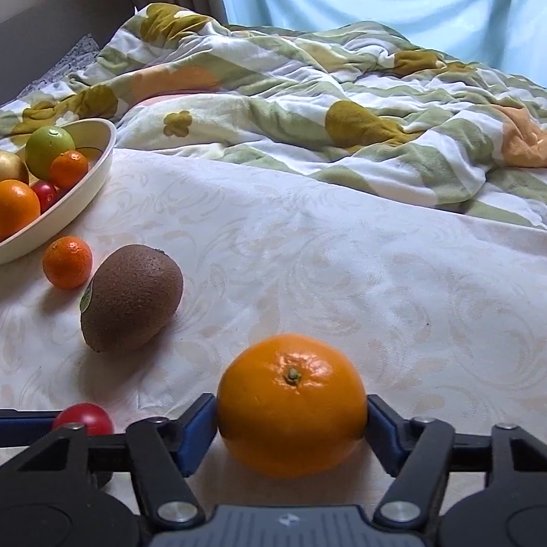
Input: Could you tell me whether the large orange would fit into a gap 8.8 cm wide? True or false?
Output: True.
